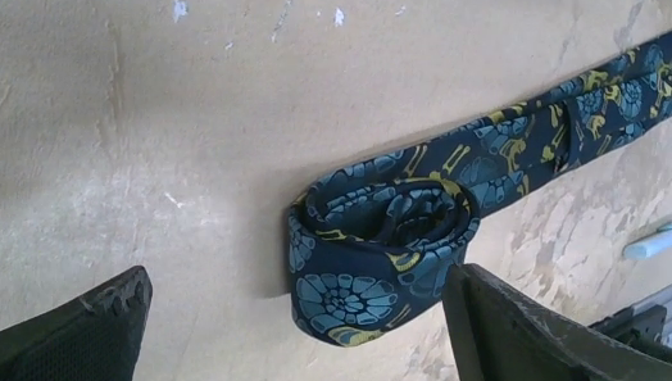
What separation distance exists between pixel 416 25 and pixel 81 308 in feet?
0.665

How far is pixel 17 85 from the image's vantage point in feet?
0.535

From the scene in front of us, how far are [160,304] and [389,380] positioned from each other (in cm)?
16.1

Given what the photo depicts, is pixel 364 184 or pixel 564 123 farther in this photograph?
pixel 564 123

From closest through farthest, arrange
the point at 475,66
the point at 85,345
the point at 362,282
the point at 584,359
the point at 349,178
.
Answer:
the point at 584,359 < the point at 85,345 < the point at 362,282 < the point at 349,178 < the point at 475,66

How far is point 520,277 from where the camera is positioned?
39.1 cm

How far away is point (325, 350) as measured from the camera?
28.1 cm

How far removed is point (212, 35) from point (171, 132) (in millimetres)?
38

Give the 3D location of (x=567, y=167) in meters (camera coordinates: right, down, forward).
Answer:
(0.155, -0.015, 0.366)

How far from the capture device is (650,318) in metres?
0.573

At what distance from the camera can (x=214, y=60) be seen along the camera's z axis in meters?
0.201

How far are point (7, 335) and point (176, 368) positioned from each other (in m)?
0.138

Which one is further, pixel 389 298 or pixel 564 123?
pixel 564 123

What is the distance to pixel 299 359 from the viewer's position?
0.888ft

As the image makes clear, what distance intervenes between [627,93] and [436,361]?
9.20 inches

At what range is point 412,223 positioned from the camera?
0.809 feet

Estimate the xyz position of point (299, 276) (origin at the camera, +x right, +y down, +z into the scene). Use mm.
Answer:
(-15, 34, 222)

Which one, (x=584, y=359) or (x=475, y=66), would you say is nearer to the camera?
(x=584, y=359)

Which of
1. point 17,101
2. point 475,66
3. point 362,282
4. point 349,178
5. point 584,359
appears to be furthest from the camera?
point 475,66

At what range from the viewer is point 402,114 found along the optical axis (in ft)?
0.886

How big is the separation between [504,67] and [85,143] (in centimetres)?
22.9

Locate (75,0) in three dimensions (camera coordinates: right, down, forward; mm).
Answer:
(-80, -58, 167)

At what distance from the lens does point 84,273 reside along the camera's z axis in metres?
0.191
